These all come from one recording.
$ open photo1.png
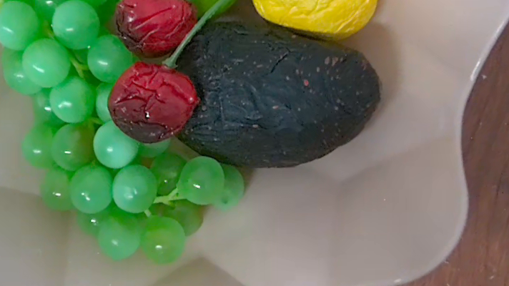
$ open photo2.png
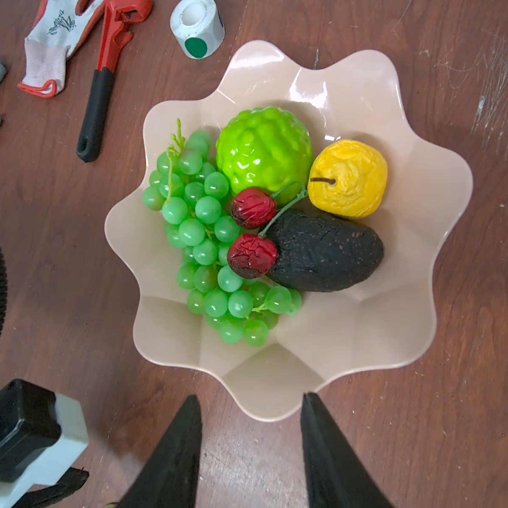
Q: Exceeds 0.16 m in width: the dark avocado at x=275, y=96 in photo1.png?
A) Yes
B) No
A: B) No
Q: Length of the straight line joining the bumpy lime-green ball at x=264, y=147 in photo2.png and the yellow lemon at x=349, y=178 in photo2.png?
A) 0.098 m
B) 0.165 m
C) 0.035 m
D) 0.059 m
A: D) 0.059 m
